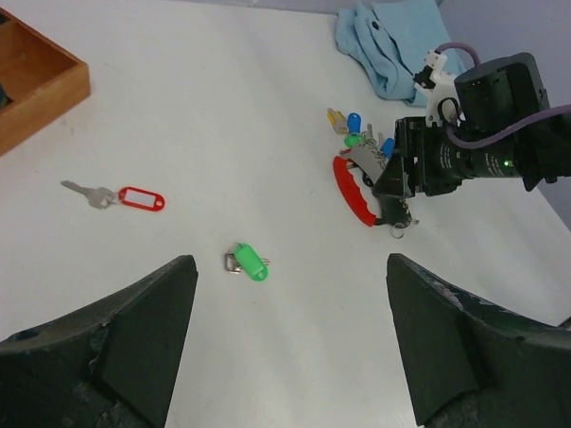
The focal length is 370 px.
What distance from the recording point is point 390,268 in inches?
5.44

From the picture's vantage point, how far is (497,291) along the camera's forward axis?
1.745 feet

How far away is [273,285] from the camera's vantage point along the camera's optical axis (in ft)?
1.349

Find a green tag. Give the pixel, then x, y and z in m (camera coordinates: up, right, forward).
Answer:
(250, 263), at (-0.054, -0.039, 0.408)

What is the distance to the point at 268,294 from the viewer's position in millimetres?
404

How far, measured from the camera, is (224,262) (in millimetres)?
404

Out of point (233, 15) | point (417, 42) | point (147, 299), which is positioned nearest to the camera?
point (147, 299)

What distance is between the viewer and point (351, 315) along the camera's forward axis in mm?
428

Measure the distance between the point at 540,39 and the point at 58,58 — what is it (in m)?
0.819

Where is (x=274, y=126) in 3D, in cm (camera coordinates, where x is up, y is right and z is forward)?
(12.6, -1.6, 53.1)

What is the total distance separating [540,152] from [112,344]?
38.3 centimetres

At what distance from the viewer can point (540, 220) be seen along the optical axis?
66.0cm

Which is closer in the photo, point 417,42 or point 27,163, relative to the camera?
point 27,163

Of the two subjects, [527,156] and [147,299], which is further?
[527,156]

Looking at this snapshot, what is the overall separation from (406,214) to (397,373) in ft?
0.697

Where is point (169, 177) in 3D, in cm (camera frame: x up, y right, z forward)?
(4.3, -13.4, 43.1)

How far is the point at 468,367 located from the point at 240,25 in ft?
2.150

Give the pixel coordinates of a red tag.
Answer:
(129, 196)

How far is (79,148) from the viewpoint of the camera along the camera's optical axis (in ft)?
1.337
